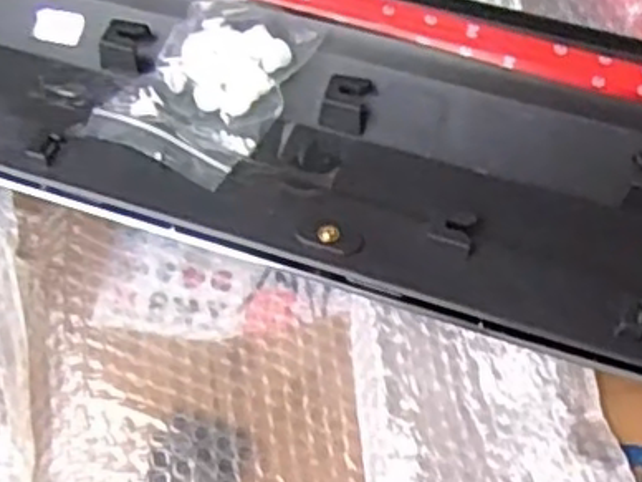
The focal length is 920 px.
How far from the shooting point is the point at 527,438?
40.9 centimetres

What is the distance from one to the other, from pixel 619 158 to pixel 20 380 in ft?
0.985

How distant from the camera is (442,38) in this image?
46.2 centimetres

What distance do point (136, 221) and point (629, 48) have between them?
0.253 m

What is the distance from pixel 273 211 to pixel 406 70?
9.9 centimetres

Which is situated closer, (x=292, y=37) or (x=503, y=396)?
(x=503, y=396)

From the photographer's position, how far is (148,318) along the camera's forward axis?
1.489 ft

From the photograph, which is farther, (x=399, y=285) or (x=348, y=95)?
(x=348, y=95)

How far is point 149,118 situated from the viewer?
0.462 m

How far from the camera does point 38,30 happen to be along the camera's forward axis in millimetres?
497

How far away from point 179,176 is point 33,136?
3.03 inches

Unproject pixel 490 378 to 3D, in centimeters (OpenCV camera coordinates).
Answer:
(7.9, 6.4, 43.0)

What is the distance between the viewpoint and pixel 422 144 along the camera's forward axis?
47.0cm

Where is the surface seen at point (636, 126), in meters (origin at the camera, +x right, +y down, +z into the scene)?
(0.151, -0.054, 0.446)

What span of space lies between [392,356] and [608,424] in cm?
10.9

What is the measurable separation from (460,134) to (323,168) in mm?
71

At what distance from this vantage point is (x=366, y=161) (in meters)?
0.461

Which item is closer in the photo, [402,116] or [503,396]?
[503,396]

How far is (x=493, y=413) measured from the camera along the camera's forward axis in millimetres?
419

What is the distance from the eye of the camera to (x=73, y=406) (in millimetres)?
413

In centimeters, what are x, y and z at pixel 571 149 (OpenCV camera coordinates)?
(12.3, -4.4, 45.6)
